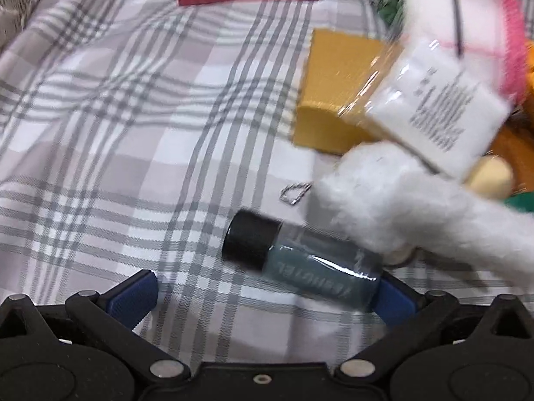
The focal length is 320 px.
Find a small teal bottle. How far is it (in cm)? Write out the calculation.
Position in the image: (304, 262)
Endpoints: (293, 287), (311, 230)
Apparent size = √((311 - 293)² + (287 - 230)²) = 60 px
True size ≈ 2.6 cm
Depth = focal length × true size / apparent size = 320 × 2.6 / 60 = 13.9 cm
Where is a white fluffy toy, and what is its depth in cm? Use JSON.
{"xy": [434, 214], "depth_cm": 10.6}
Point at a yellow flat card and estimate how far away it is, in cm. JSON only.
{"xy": [335, 88], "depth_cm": 16.6}
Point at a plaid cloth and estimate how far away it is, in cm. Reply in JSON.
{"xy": [87, 132], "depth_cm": 18.3}
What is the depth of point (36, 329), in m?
0.065
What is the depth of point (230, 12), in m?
0.258
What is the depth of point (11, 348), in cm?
5.2
